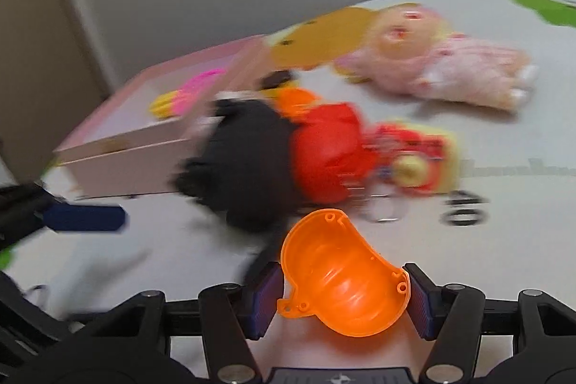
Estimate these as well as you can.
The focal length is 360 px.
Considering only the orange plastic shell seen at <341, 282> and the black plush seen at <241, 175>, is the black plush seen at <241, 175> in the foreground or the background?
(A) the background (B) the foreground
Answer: (A)
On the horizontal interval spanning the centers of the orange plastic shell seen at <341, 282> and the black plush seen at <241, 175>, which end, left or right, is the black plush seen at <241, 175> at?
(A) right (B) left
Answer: (B)
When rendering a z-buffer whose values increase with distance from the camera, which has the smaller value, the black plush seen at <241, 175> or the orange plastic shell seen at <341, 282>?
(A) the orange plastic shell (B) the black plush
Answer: (A)
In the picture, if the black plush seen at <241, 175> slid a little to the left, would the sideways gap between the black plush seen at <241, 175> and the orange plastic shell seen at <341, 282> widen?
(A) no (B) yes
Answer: (B)
